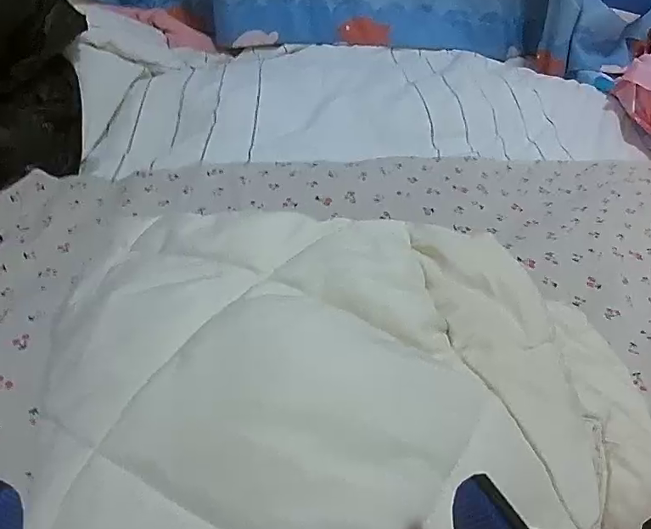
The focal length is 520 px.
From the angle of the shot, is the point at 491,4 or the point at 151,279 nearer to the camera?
the point at 151,279

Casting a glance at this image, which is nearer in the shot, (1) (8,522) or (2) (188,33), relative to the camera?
(1) (8,522)

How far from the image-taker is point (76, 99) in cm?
59.8

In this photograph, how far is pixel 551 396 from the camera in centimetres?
17.4

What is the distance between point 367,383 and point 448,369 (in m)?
0.032

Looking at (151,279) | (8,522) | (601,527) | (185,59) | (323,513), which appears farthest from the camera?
(185,59)

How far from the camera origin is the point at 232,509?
0.120 meters

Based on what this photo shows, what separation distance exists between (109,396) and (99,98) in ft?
2.000

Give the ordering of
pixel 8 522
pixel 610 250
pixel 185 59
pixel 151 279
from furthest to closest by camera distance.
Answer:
pixel 185 59 → pixel 610 250 → pixel 151 279 → pixel 8 522

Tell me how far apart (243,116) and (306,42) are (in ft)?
1.092

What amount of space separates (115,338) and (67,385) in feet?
0.080

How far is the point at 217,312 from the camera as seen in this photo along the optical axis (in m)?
0.182

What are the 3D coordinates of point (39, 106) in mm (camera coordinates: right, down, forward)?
(-335, -204, 544)

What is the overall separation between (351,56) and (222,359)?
0.803 meters

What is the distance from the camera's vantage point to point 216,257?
213 mm

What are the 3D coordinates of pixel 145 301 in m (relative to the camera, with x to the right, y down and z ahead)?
(-0.067, 0.013, 0.188)

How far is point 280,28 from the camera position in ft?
2.887

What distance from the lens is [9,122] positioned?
0.506 m

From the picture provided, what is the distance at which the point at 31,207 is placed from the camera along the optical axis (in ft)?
1.614

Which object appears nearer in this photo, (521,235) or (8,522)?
(8,522)

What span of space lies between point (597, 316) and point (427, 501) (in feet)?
1.086

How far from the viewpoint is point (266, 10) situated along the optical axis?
85.7 centimetres

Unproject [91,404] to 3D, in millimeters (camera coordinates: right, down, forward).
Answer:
(-73, 43, 148)
